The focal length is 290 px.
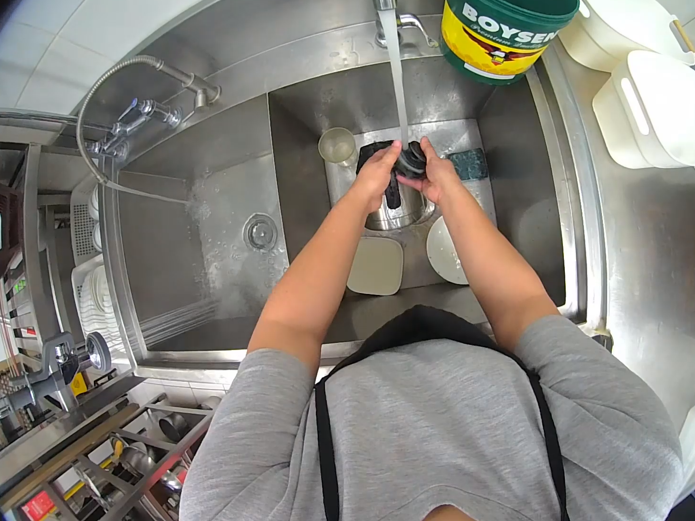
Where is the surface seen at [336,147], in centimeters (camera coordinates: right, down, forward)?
(-3.5, -30.8, 76.0)

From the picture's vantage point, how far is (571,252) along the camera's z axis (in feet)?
1.250

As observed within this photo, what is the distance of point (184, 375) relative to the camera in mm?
535

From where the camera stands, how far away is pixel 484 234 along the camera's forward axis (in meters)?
0.337

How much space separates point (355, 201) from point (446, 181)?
142mm

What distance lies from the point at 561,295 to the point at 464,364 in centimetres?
34.3

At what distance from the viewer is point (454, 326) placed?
0.256 m

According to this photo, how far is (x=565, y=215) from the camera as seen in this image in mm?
378

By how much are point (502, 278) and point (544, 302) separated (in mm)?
58

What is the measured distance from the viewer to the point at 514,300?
11.16 inches

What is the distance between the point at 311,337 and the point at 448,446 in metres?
0.182

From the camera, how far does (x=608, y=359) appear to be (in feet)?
0.489

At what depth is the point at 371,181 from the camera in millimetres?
397

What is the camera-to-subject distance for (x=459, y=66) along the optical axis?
14.52 inches

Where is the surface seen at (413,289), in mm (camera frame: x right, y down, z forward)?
(177, 79, 774)

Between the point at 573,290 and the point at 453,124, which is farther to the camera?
the point at 453,124

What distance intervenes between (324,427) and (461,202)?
33.2 centimetres

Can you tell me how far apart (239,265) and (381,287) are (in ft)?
1.396

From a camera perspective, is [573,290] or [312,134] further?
[312,134]

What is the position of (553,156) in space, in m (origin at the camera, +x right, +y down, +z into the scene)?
(0.331, -0.177, 0.370)
